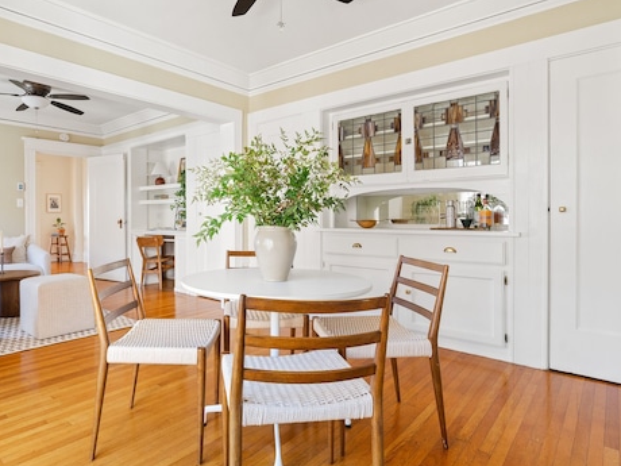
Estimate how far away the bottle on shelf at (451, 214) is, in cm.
343.8
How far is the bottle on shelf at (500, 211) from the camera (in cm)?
323.0
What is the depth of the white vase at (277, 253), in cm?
194.8
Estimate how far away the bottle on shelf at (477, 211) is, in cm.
328.9
